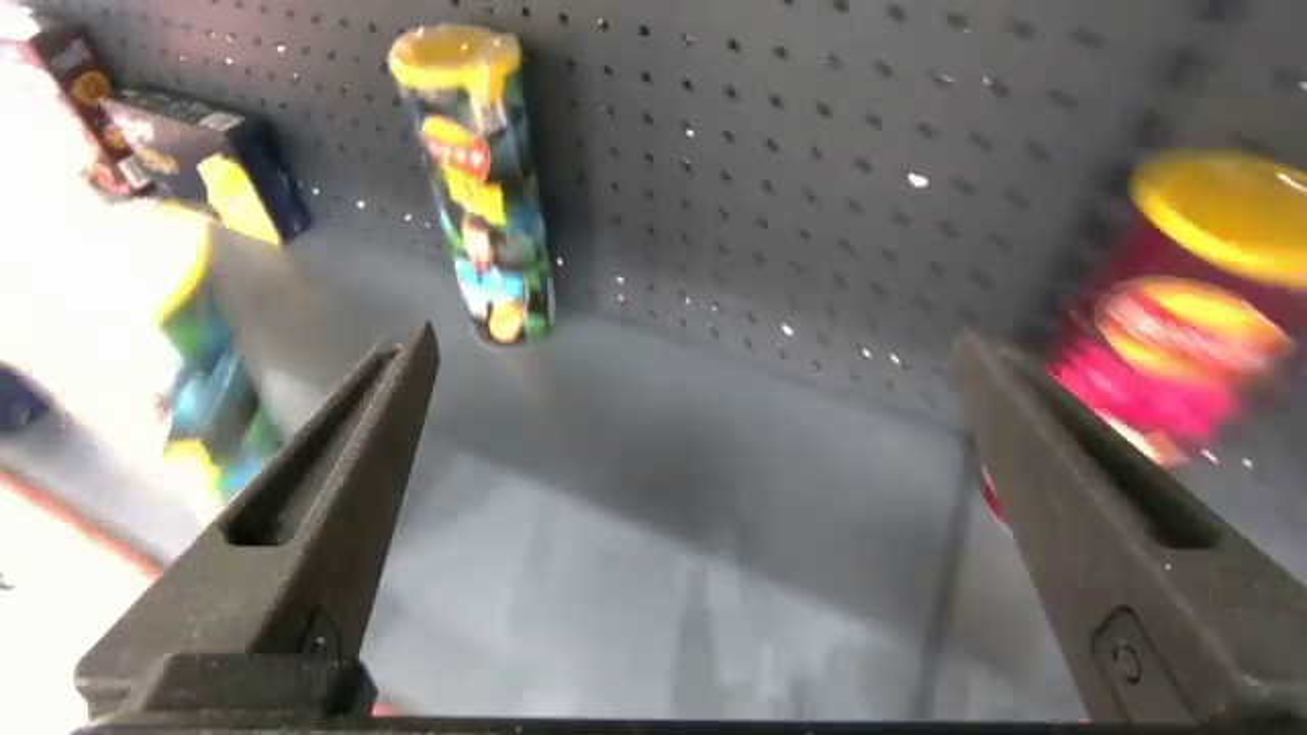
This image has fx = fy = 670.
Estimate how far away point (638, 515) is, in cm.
41.8
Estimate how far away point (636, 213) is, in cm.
45.0
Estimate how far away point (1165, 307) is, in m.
0.284
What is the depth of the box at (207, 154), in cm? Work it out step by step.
True span ≈ 19.8 cm
Endpoints: (103, 103), (302, 202)
Apparent span = √((302 - 103)² + (202 - 103)²) = 222 px
Distance from the camera = focal length × true span / apparent span = 670 × 19.8 / 222 = 59.8 cm
